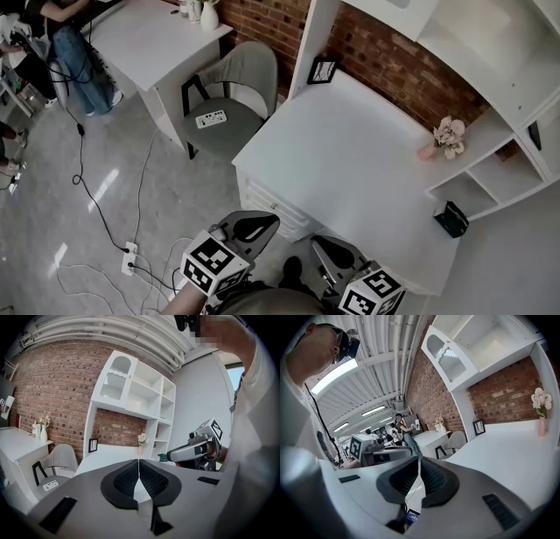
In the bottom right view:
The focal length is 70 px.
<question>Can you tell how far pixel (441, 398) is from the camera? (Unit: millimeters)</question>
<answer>1080 millimeters.</answer>
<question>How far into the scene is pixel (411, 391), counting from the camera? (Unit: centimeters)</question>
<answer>223 centimeters.</answer>
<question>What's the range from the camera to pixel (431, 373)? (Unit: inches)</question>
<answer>39 inches.</answer>
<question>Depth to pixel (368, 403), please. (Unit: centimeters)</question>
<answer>256 centimeters.</answer>
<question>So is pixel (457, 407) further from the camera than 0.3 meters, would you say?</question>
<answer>Yes.</answer>
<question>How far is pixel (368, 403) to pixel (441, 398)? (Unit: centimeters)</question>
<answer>326 centimeters.</answer>
